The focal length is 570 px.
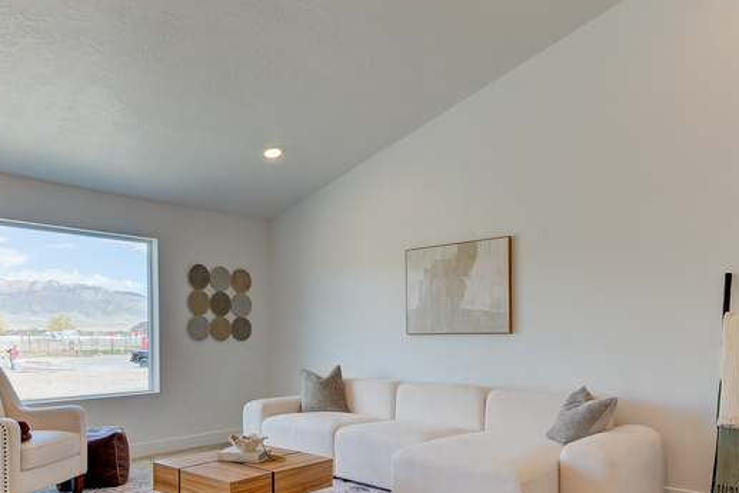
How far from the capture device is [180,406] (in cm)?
518

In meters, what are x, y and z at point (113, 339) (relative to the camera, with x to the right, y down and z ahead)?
(-2.26, 0.84, 4.92)

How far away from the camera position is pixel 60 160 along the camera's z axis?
433cm

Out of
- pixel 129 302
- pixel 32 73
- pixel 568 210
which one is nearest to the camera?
pixel 32 73

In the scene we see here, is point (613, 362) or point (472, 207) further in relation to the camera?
point (472, 207)

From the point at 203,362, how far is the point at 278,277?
47.6 inches

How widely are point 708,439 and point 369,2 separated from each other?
10.4 feet

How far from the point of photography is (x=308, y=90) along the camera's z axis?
4.13 meters

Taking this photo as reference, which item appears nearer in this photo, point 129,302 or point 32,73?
point 32,73

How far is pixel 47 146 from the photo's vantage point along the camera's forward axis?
4113 millimetres

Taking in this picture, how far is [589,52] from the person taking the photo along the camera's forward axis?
4.06 metres

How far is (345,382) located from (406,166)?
1915mm

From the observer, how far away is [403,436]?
365cm

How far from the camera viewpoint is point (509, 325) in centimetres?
420

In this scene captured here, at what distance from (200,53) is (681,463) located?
148 inches

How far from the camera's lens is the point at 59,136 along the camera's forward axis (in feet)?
13.2

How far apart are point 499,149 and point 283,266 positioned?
103 inches

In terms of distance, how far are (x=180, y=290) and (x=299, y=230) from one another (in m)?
1.33

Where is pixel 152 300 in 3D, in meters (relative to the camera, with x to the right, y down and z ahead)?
(-2.01, 0.53, 5.22)

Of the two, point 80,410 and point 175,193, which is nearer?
point 80,410

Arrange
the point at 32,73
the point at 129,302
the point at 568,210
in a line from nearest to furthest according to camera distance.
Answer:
the point at 32,73
the point at 568,210
the point at 129,302

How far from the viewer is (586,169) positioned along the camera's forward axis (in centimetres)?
400

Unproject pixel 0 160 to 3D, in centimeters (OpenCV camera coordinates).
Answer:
(-266, -58, 420)
